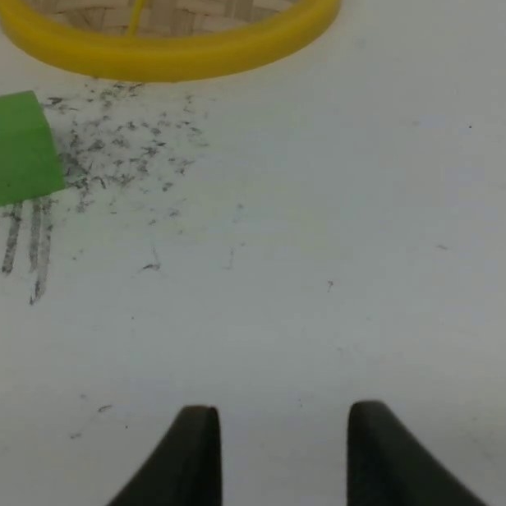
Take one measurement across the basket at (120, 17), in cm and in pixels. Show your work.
True span ~ 16.3 cm
Opposite edges: (1, 19), (333, 19)
Span in the image = 333 - 1 = 332 px
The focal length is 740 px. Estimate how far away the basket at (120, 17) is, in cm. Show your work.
Depth = focal length * true span / span in the image = 740 * 16.3 / 332 = 36.3 cm
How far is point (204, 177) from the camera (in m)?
0.305
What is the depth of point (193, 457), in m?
0.094
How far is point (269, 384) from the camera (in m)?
0.235
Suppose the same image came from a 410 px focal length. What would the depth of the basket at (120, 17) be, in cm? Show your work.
Depth = focal length * true span / span in the image = 410 * 16.3 / 332 = 20.1 cm
